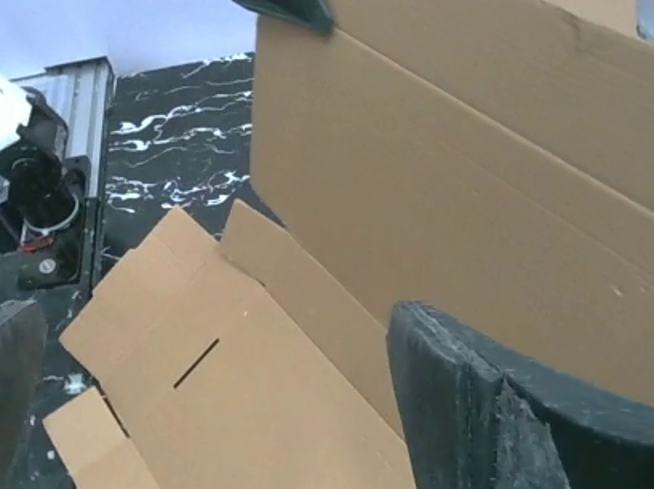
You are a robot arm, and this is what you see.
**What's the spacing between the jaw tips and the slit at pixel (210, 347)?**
about 409 millimetres

